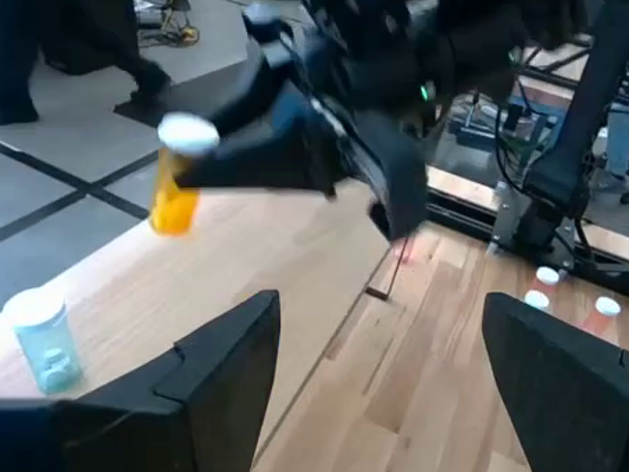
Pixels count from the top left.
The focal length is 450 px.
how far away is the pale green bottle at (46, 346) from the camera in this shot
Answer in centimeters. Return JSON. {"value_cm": 24.7}
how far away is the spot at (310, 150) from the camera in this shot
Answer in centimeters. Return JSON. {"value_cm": 25.2}
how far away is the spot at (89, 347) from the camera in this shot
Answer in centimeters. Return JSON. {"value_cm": 29.9}
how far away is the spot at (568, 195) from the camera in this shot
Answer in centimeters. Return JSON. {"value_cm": 60.9}
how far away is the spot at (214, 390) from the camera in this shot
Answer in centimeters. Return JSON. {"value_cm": 6.5}
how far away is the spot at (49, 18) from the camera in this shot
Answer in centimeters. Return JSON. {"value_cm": 287.0}
